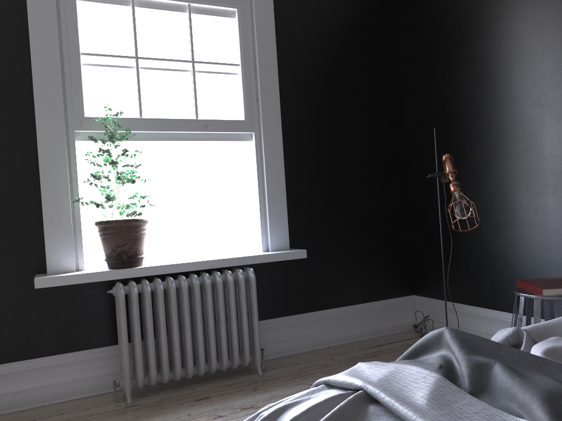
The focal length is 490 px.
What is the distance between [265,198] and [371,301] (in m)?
1.48

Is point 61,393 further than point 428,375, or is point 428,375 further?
point 61,393

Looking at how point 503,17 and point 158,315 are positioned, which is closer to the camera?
point 158,315

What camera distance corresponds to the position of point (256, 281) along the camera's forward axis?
3695 millimetres

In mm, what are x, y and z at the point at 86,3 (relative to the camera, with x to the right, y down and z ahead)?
(-1391, -1559, 3488)

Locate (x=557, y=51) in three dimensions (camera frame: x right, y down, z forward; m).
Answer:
(1.88, -1.14, 3.30)

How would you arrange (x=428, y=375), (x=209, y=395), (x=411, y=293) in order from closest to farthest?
1. (x=428, y=375)
2. (x=209, y=395)
3. (x=411, y=293)

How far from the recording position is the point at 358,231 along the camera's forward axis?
4.54 meters

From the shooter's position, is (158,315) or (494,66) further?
(494,66)

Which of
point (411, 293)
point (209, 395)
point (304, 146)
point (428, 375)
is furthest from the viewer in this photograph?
point (411, 293)

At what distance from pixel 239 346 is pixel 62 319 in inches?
51.5

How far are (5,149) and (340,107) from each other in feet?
9.02

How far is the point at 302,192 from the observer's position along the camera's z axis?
430 centimetres

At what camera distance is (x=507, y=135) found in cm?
371

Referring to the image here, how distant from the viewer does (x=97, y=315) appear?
3.57 meters

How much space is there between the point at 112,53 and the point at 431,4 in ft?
9.11

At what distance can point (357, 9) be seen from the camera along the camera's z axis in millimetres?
4571

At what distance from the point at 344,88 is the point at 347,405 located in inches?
143

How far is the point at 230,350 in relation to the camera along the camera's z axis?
146 inches

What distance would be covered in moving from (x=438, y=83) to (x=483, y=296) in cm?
189

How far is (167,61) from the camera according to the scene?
12.2 feet

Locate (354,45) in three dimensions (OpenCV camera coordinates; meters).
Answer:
(0.69, -1.63, 4.55)

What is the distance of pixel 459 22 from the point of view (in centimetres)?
406
